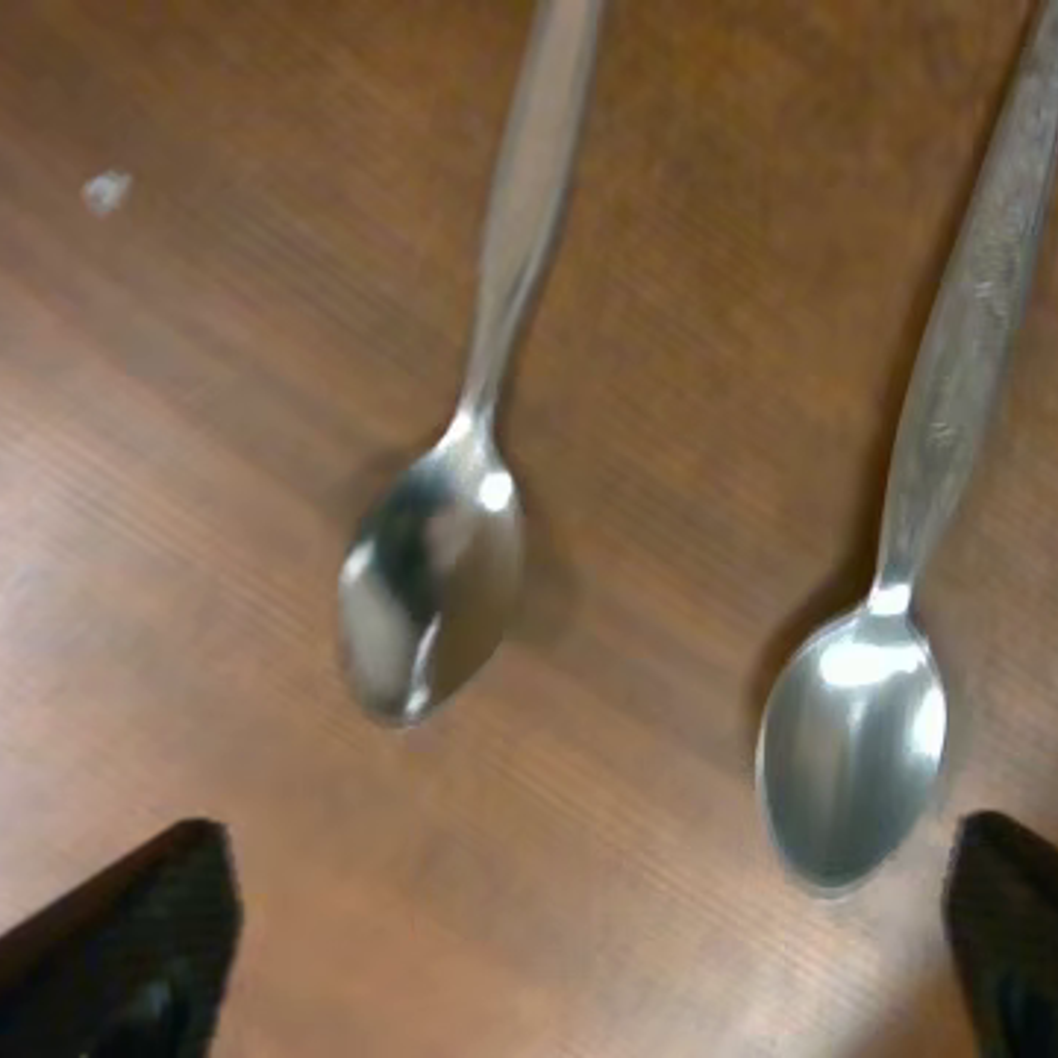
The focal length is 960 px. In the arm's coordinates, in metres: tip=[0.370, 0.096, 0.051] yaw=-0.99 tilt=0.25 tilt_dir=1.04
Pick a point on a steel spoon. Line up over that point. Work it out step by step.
Steel spoon: at (853, 724)
Where the gripper would land: (636, 658)
Offset right in the image ≈ 0.034 m
Offset up in the image ≈ -0.008 m
Image right, in the arm's axes = (cos(yaw), sin(yaw)) = (cos(-0.99), sin(-0.99)) = (0.549, -0.836)
Image up, in the arm's axes = (-sin(yaw), cos(yaw)) = (0.836, 0.549)
Move = offset right · image right + offset up · image up = 0.034 · (0.549, -0.836) + (-0.008) · (0.836, 0.549) = (0.012, -0.033) m
New position = tip + move = (0.370, 0.096) + (0.012, -0.033) = (0.382, 0.063) m
Distance to move = √(0.012² + (-0.033)²) = 0.035 m
Lined up already (within 0.02 m)? 0.035 ≥ 0.02, so no
